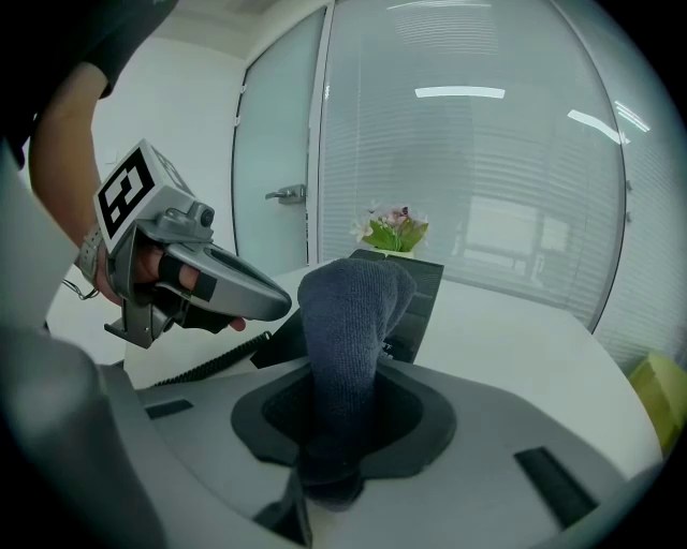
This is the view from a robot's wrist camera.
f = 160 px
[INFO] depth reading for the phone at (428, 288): 15 cm.
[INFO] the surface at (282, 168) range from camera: 68 cm.
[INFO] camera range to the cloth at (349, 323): 8 cm.
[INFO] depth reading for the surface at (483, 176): 31 cm.
